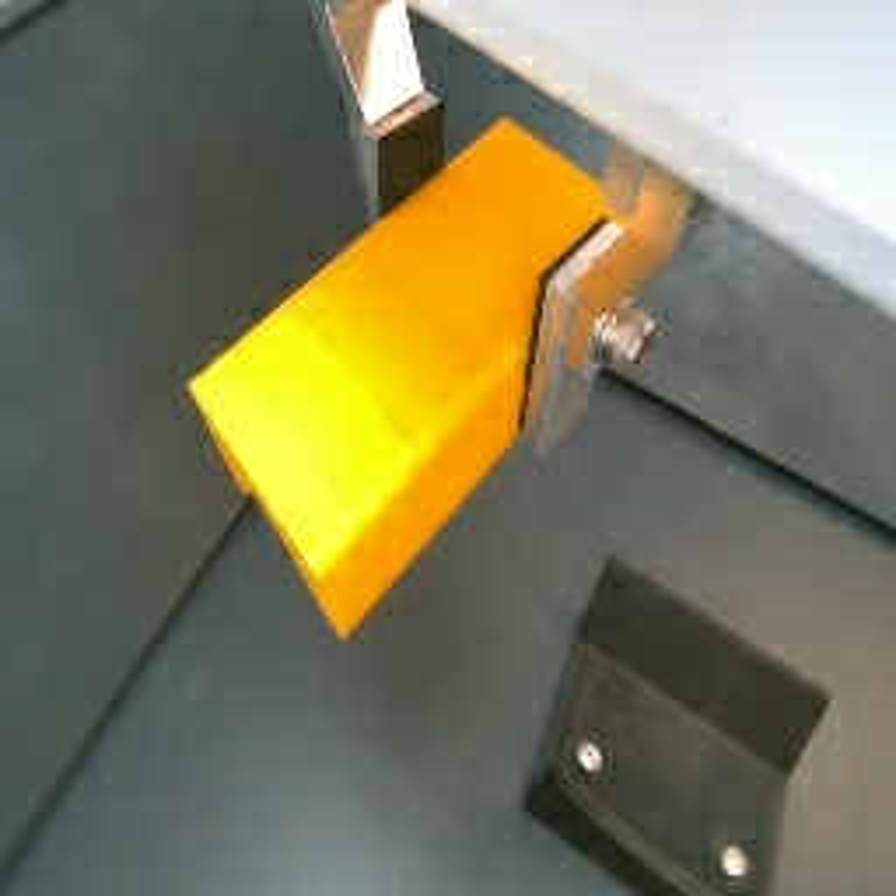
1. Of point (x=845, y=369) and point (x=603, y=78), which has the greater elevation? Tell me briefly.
Point (x=603, y=78) is higher.
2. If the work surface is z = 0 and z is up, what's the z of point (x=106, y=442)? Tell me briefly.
Its height is 6.4 centimetres.
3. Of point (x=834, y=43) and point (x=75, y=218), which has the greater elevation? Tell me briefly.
It's point (x=834, y=43).
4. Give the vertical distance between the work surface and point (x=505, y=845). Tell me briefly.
It's 0.0 centimetres up.
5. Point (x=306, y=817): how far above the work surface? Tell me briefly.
It's 0.0 centimetres up.
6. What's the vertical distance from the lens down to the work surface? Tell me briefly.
The camera is at 31.1 centimetres.
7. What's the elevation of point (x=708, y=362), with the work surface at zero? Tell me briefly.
It's 3.0 centimetres up.
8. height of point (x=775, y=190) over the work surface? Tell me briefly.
It's 27.2 centimetres up.
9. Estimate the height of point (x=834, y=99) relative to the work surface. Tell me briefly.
Its height is 27.9 centimetres.
